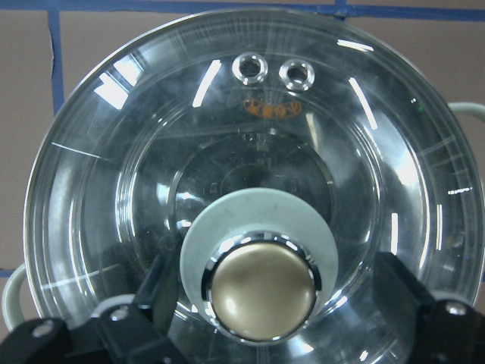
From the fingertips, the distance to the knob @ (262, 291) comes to 0.033 m.
